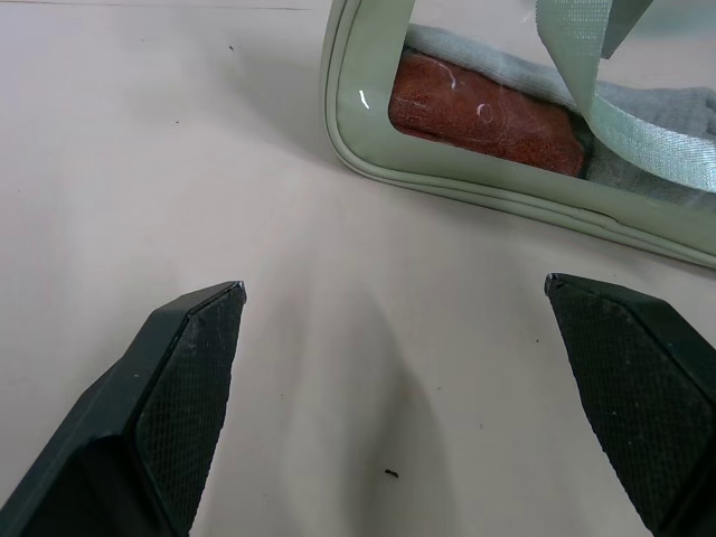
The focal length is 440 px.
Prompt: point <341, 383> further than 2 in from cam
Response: Yes.

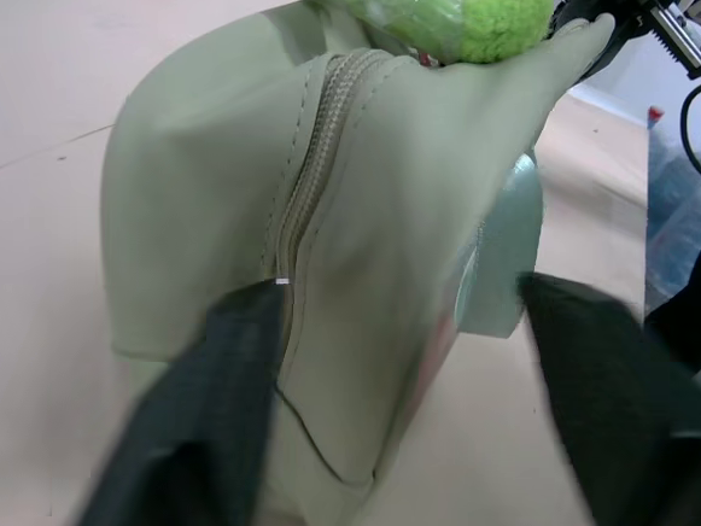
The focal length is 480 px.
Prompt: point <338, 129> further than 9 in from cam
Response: No.

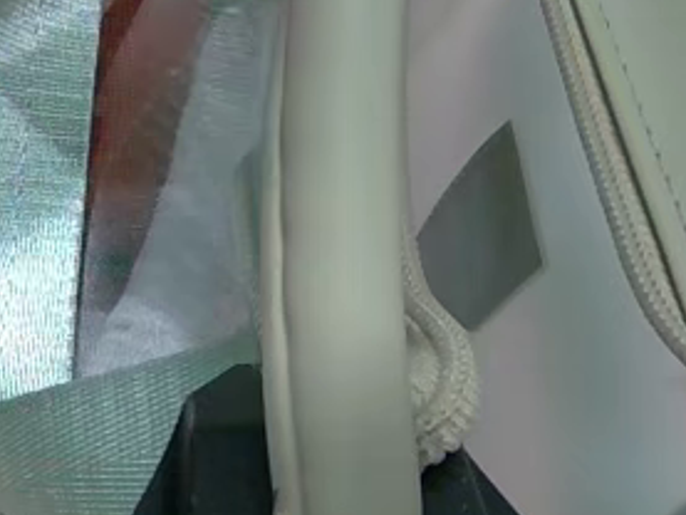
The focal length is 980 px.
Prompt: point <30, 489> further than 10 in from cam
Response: No.

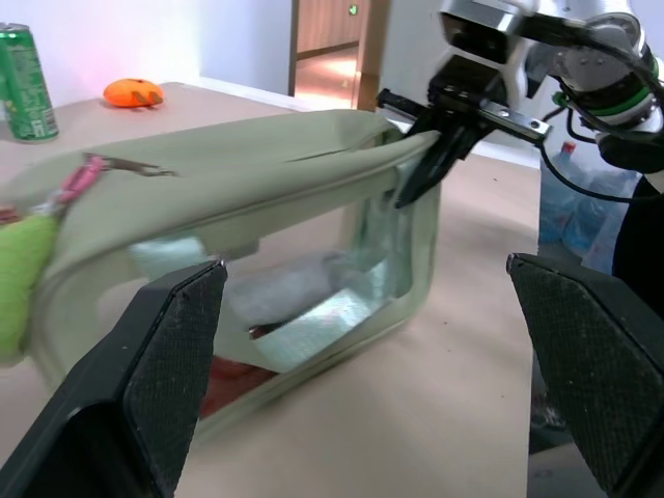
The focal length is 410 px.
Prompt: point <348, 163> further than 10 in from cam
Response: No.

